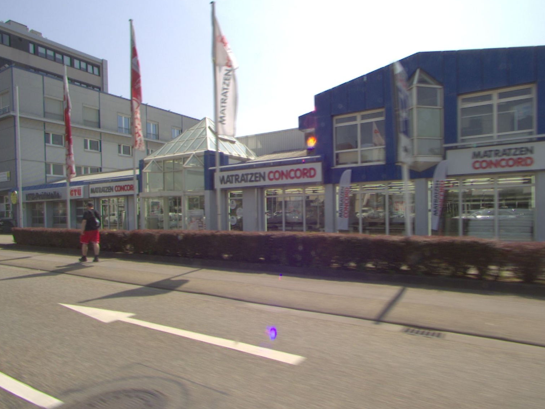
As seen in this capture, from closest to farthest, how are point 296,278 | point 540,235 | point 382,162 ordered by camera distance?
point 296,278, point 540,235, point 382,162

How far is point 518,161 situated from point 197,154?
49.0 feet

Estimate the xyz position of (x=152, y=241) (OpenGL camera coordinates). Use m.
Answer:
(-3.79, -1.13, -11.31)

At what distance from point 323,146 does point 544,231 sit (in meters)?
8.90

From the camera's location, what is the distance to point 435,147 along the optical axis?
13339 mm

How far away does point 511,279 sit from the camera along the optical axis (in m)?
6.34

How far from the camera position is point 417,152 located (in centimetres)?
1311

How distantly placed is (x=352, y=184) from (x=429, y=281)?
30.7ft

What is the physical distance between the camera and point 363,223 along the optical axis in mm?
18706

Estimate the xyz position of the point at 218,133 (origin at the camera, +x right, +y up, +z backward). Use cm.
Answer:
(-152, 193, -1015)

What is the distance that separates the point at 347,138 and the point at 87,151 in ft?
100

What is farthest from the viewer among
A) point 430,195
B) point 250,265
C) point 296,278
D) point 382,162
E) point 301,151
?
point 301,151

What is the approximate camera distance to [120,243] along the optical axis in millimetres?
12410

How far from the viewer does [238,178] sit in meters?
18.3

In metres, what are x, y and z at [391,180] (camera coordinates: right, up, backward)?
(4.93, 0.95, -14.39)

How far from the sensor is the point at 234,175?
60.2ft

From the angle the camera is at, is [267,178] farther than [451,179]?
Yes

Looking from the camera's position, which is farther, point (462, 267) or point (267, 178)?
point (267, 178)

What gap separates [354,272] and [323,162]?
28.6ft

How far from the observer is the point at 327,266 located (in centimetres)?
798

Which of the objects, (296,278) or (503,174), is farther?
(503,174)

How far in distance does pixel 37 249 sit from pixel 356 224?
1461cm

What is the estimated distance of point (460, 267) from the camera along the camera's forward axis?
649cm
